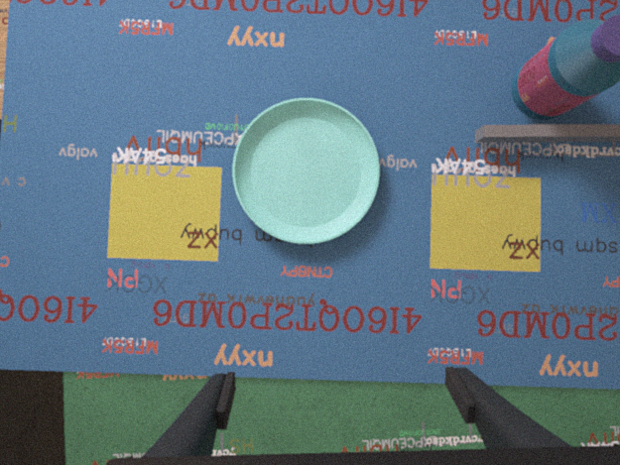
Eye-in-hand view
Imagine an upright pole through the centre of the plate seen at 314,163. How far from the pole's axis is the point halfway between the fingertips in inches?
4.5 inches
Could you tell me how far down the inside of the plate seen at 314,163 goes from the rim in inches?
0.4 inches
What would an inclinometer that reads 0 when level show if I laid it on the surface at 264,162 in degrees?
0°
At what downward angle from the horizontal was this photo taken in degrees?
88°
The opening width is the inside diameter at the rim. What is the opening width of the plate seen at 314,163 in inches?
5.2 inches
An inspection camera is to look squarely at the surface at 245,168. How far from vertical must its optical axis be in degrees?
27°
